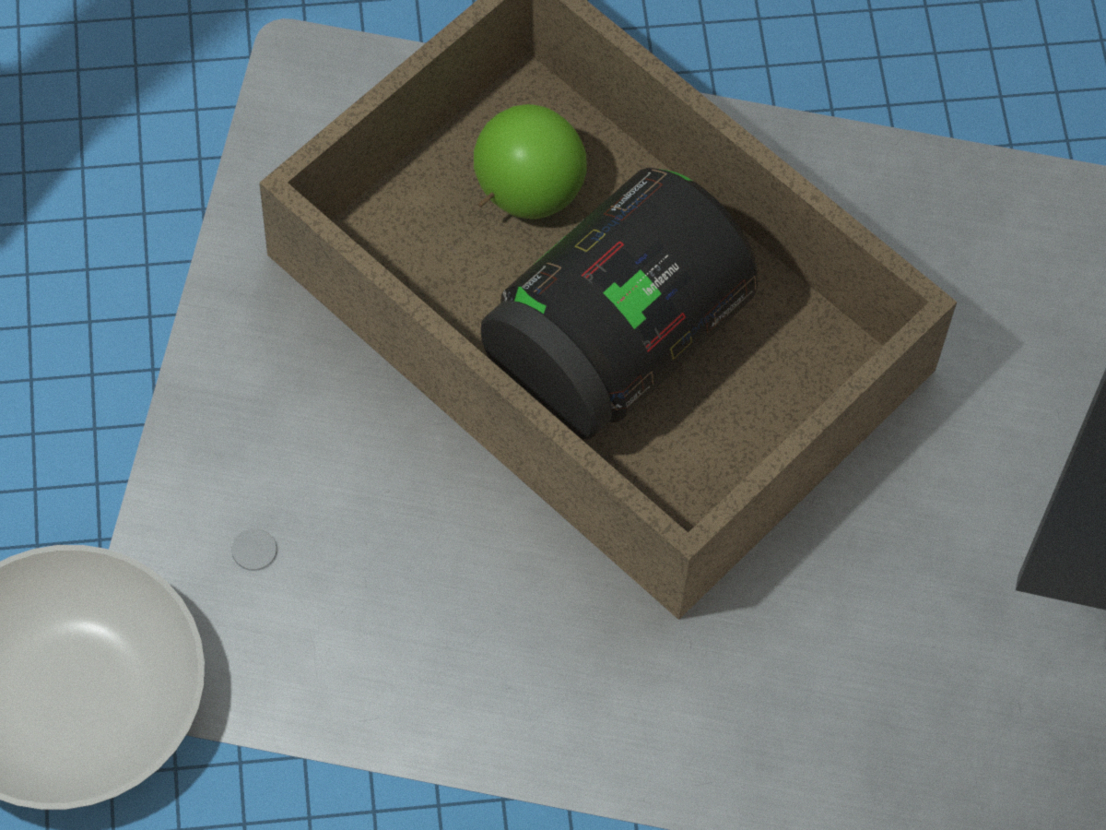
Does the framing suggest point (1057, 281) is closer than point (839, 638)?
No

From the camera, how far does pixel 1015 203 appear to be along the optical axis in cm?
161.8

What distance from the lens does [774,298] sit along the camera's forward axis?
1.584m

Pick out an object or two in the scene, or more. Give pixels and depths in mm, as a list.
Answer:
- jar [622, 300]: 1482 mm

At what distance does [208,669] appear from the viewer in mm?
1483

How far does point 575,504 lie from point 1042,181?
0.334m

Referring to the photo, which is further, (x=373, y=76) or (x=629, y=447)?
(x=373, y=76)

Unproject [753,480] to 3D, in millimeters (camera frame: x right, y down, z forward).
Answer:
(98, 32, 1455)

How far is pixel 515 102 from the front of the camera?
1.634m

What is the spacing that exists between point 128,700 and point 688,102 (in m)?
0.422

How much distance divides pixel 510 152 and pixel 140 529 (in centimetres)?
27.4

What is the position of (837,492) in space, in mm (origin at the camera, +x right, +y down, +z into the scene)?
(147, 40, 1537)

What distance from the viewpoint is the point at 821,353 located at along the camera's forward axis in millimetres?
1570

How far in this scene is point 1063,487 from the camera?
4.299 ft

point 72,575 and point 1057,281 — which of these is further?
point 1057,281

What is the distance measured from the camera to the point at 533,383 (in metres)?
1.513

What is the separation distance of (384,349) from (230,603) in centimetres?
15.9

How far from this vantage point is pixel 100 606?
148.5 centimetres
